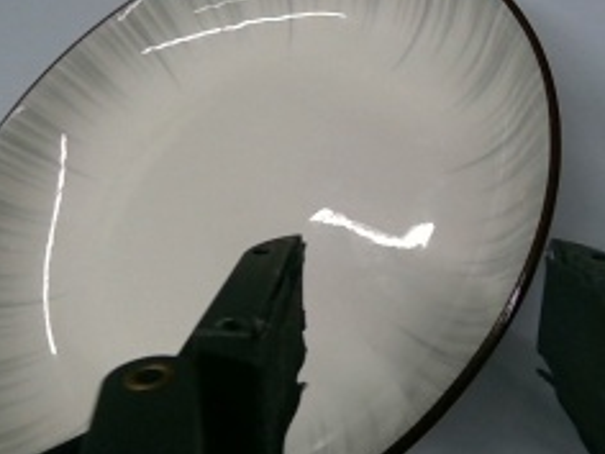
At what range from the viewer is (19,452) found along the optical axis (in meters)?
0.153

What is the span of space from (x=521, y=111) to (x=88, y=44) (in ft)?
0.495

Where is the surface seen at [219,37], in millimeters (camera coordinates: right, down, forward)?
(-28, -67, 202)

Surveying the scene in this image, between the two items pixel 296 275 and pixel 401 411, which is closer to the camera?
pixel 296 275

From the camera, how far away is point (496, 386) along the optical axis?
12.5 cm

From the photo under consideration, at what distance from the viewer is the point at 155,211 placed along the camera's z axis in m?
0.195

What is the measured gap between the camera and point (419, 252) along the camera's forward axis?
0.144 m

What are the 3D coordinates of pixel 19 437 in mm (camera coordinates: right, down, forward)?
(-74, 56, 156)

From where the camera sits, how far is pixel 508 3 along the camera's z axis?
135 mm

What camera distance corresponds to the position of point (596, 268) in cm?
8.0

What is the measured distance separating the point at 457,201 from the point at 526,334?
3.8 cm

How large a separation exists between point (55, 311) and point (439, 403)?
136 mm

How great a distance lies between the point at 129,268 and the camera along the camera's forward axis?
7.44 inches

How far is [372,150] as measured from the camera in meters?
0.166

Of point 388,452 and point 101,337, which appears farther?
point 101,337

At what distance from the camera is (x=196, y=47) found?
204 millimetres

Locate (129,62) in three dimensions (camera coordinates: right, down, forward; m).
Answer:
(-0.060, -0.058, 0.206)

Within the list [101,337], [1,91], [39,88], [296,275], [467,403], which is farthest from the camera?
[1,91]

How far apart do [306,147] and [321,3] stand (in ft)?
0.160

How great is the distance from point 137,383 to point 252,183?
0.117m

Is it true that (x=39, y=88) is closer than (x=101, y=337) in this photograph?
No

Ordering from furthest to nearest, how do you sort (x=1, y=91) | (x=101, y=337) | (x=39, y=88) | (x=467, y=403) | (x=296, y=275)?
(x=1, y=91)
(x=39, y=88)
(x=101, y=337)
(x=467, y=403)
(x=296, y=275)

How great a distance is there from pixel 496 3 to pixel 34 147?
0.154 m
